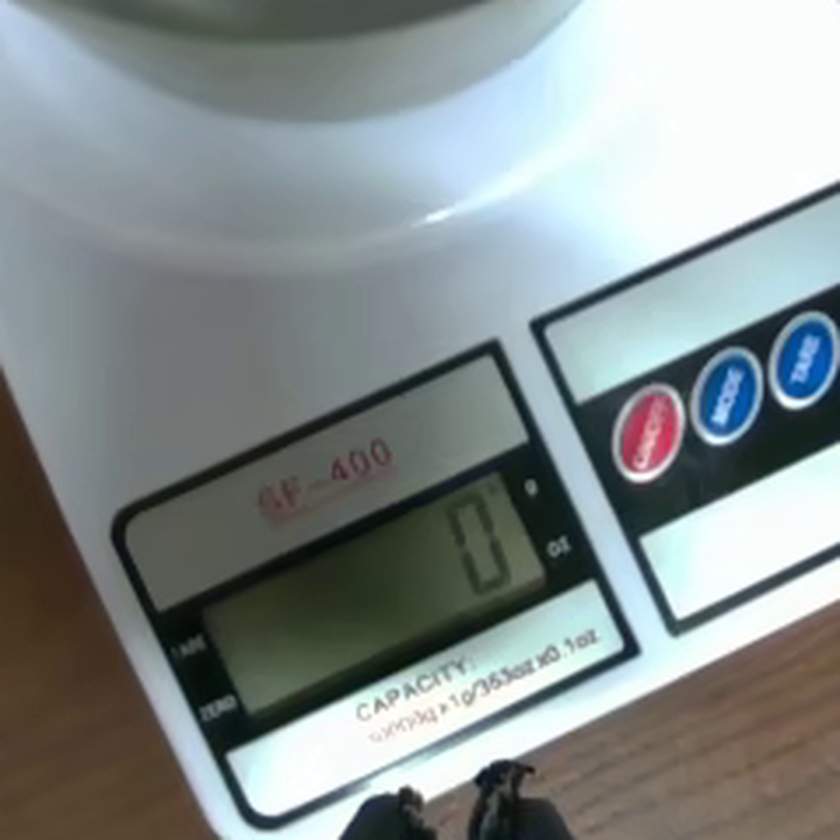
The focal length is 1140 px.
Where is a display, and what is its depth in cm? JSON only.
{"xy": [442, 565], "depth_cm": 18.0}
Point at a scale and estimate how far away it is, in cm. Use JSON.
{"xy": [481, 463], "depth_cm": 18.1}
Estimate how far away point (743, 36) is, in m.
0.188
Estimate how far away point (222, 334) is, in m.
0.179
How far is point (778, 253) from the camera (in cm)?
18.6
